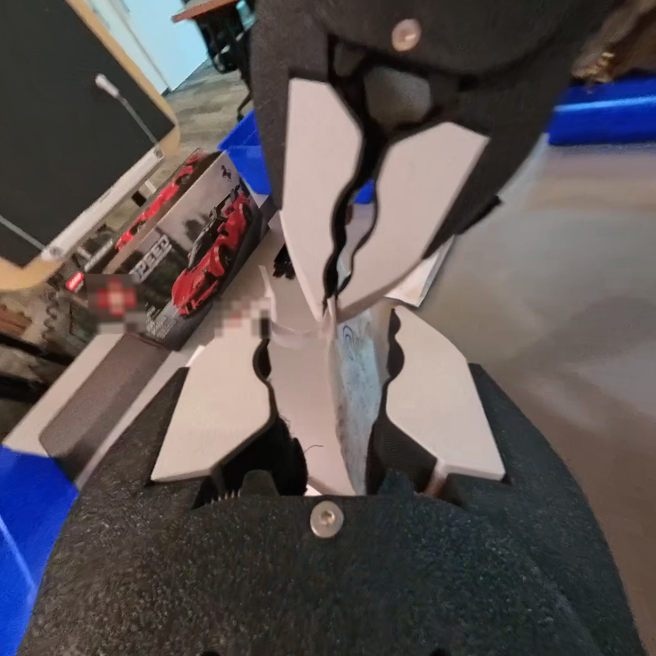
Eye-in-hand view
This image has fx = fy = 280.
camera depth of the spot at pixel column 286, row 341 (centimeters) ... 35.4
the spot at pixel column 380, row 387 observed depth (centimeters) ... 29.9
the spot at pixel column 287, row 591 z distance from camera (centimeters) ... 4.2
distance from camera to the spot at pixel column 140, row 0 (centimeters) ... 339.1
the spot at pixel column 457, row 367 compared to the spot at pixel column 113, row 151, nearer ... spot at pixel column 457, row 367
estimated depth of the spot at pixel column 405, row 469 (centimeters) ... 7.0
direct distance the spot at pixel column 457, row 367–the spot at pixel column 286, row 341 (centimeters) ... 28.1
